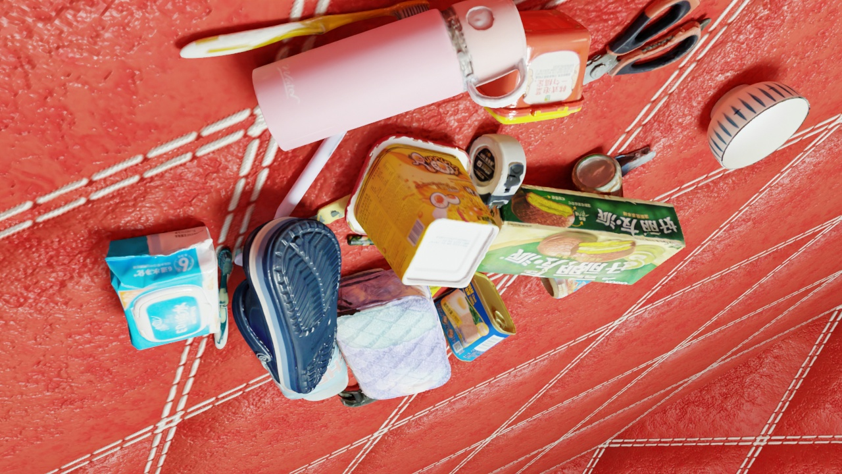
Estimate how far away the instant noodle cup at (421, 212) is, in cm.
57.6
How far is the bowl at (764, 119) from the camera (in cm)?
75.5
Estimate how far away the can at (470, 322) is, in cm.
85.8
